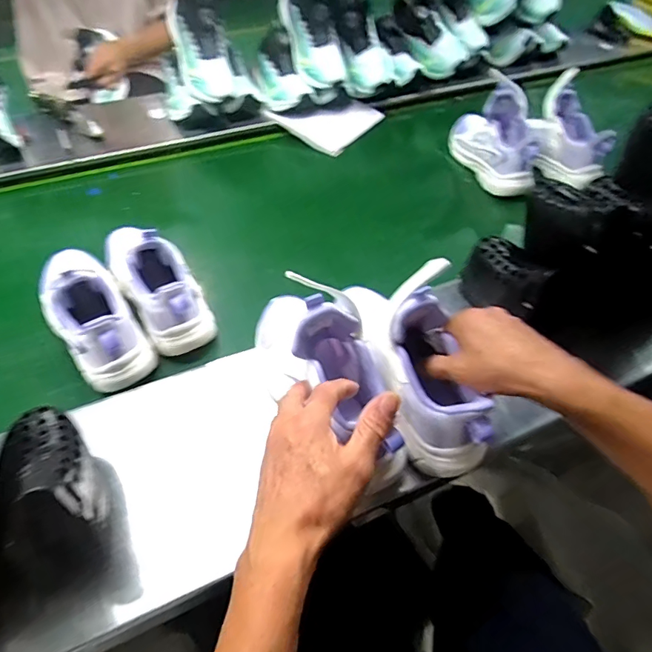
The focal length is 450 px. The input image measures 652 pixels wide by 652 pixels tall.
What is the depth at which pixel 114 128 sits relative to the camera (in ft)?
4.045

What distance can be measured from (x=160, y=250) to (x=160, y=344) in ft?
0.387

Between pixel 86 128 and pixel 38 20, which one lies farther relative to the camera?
pixel 38 20

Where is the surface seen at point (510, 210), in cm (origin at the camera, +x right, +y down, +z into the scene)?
(31.3, -19.6, 77.1)

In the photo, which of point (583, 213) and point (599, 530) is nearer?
point (583, 213)

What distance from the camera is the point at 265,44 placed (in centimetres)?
96.3

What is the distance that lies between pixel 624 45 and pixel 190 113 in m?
1.246

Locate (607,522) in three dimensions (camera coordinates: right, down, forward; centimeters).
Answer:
(57.4, 40.2, 92.6)

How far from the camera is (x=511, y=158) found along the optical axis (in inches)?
29.88

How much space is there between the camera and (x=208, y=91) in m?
0.865

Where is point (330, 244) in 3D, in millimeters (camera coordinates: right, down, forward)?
(8, -130, 718)

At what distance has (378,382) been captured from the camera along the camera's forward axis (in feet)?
1.441

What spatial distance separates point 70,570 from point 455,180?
82.4cm

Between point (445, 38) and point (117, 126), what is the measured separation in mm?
869

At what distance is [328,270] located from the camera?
72.0 cm

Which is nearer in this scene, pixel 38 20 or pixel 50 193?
pixel 50 193

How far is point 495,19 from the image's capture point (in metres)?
1.047

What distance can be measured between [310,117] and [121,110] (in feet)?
1.907

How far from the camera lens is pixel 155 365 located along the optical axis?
0.568 m

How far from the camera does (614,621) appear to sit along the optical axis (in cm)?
86.4

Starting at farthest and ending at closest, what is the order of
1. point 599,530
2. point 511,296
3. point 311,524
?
point 599,530 → point 511,296 → point 311,524

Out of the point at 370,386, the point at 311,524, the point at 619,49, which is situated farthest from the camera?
the point at 619,49

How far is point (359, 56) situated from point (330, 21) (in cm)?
8.7
